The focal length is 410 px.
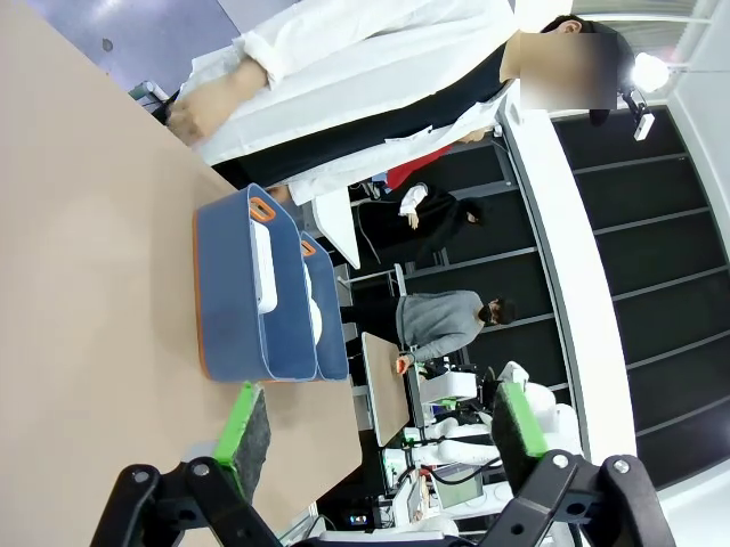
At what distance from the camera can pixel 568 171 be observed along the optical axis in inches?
149.85

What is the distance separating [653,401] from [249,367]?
4159 mm

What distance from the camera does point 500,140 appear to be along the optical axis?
4.11 meters

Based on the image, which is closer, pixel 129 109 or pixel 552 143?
pixel 129 109

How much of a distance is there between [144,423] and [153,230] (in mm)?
229

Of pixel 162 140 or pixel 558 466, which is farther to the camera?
pixel 162 140

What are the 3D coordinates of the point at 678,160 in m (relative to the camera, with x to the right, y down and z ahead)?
(3.555, -1.358, 3.595)

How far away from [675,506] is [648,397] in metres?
1.31

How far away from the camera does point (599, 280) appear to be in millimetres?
3520

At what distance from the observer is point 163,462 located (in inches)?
14.73

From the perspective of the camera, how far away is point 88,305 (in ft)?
1.09

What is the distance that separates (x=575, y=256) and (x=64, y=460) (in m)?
4.07

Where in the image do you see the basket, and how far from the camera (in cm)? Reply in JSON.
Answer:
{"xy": [234, 298], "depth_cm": 50.5}

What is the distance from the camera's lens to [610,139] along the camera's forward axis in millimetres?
3824

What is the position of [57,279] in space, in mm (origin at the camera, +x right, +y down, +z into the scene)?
(-273, 0, 297)

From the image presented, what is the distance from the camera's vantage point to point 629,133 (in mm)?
3786

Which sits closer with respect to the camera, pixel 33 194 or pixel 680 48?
pixel 33 194

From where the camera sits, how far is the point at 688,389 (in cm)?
313.7
